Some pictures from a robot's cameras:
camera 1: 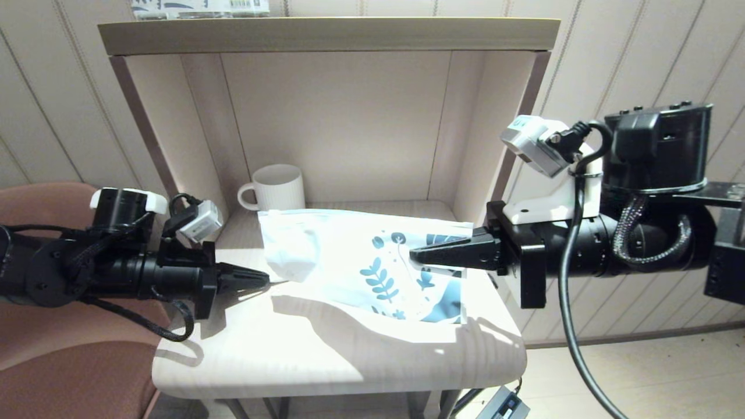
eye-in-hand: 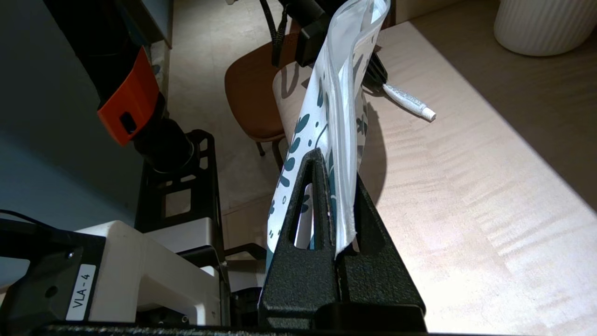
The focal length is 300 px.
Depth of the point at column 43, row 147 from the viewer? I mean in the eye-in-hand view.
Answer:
Roughly 88.2 cm from the viewpoint.
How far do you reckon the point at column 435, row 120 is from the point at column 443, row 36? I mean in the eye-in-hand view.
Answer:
They're about 15.1 cm apart.
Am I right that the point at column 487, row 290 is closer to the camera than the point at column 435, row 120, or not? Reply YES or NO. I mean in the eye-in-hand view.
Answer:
YES
